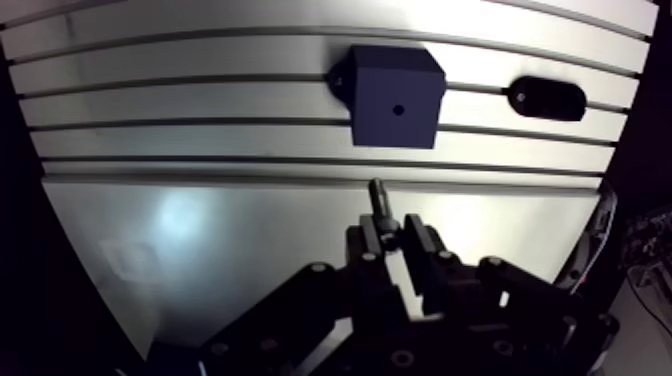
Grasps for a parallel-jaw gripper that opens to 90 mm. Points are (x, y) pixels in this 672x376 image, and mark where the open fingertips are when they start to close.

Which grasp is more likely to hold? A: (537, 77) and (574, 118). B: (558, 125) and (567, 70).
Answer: B

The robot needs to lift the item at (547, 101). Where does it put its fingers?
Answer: [[535, 128], [556, 67]]

